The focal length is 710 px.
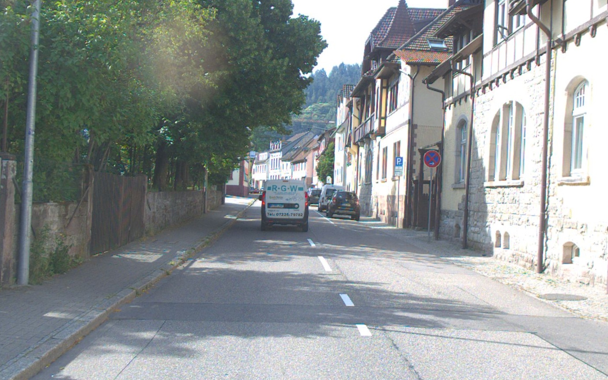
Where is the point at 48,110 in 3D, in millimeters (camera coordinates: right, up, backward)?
(-3472, 1031, -9689)

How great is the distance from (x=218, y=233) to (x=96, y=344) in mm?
16200

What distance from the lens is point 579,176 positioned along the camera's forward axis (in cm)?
1380

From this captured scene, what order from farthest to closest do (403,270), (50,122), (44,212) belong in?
(403,270), (50,122), (44,212)

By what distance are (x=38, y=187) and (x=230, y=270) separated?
381cm

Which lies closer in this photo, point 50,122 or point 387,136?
point 50,122

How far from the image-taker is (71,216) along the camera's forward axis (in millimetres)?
11731

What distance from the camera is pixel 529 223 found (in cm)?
1669

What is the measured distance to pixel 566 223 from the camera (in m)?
14.4

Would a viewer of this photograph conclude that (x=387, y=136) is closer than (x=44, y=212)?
No

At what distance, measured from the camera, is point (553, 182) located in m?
15.3

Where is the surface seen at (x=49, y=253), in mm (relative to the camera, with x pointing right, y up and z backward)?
(-3824, -914, -10684)

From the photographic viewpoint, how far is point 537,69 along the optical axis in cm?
1652

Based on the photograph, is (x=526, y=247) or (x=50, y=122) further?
(x=526, y=247)

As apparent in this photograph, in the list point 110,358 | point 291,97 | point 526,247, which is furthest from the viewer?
point 291,97

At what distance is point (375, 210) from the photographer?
1814 inches

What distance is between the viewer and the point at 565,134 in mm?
14742

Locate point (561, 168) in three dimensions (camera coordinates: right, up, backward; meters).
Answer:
(5.33, 0.42, -14.79)

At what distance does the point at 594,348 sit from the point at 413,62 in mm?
26502

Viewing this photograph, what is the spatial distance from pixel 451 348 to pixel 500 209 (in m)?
12.4

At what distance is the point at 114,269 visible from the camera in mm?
11625

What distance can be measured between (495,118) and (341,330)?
44.4 ft

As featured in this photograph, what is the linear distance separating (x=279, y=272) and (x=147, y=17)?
4.73m
